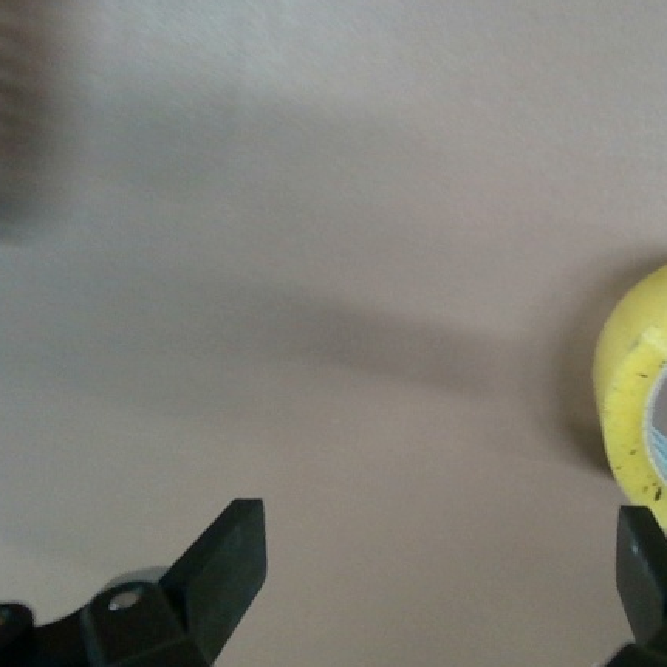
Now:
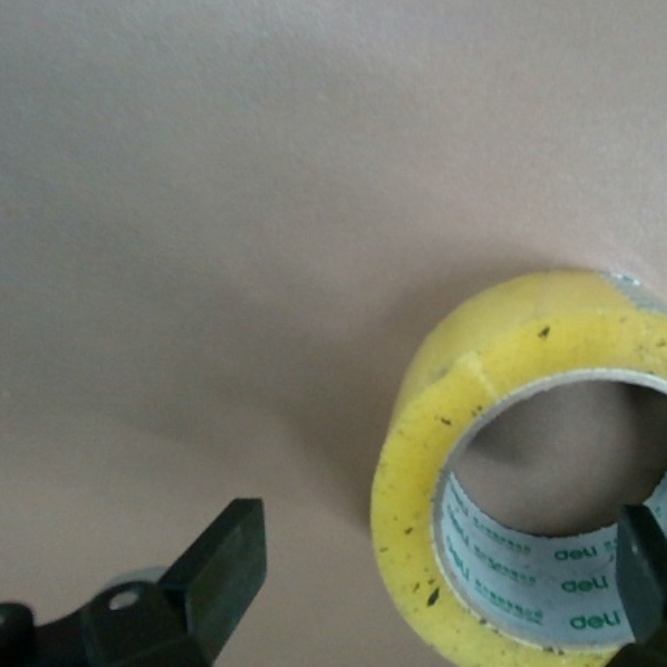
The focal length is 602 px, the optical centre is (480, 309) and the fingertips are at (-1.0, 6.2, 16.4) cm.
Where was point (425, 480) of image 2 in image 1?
[637, 416]
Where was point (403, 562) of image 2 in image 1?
[633, 474]
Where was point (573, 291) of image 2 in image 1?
out of view
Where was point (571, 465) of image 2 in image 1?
out of view
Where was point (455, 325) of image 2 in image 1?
[628, 311]
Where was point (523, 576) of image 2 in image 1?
out of view
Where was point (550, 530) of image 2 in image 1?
out of view
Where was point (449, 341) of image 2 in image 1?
[628, 322]
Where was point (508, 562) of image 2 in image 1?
out of view
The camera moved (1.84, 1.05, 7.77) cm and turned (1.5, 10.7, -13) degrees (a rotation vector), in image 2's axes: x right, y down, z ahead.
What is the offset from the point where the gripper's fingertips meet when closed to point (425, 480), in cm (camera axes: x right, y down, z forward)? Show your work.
Match in image 1: (637, 416)
Lens distortion: small
Without the rotation = (637, 416) rotated by (-1.5, -10.7, 13) degrees = (494, 449)
Disparity in x = 494 - 425 = 69 px
Pixels from centre = 494 - 480 = 14 px
Depth = (focal length * move right - pixels from centre * move ahead) / disparity = (602 * 1.84 - 14 * 7.77) / 69 = (1107.68 - 108.78) / 69 = 998.9 / 69 = 14.5 cm
Right of the camera = (x - centre x) * depth / focal length = (425 - 480) * 14.5 / 602 = -1.3 cm
Down from the camera = (y - centre y) * depth / focal length = (480 - 309) * 14.5 / 602 = 4.1 cm
Offset = (right, down, depth) - fingertips = (-1.3, 4.1, 14.5) - (-1.0, 6.2, 16.4) = (-0.3, -2.1, -1.9) cm
Would closing now pinch that exact spot? no
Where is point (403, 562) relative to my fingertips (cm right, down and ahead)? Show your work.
Match in image 1: (633, 474)
Lens distortion: small
Without the rotation = (633, 474) rotated by (-1.5, -10.7, 13) degrees = (477, 504)
Disparity in x = 477 - 403 = 74 px
Pixels from centre = 477 - 480 = -3 px
Depth = (focal length * move right - pixels from centre * move ahead) / disparity = (602 * 1.84 - (-3) * 7.77) / 74 = (1107.68 - (-23.31)) / 74 = 1130.99 / 74 = 15.3 cm
Right of the camera = (x - centre x) * depth / focal length = (403 - 480) * 15.3 / 602 = -2.0 cm
Down from the camera = (y - centre y) * depth / focal length = (562 - 309) * 15.3 / 602 = 6.4 cm
Offset = (right, down, depth) - fingertips = (-2.0, 6.4, 15.3) - (-1.0, 6.2, 16.4) = (-1.0, 0.2, -1.1) cm
Would closing now pinch that exact spot? yes
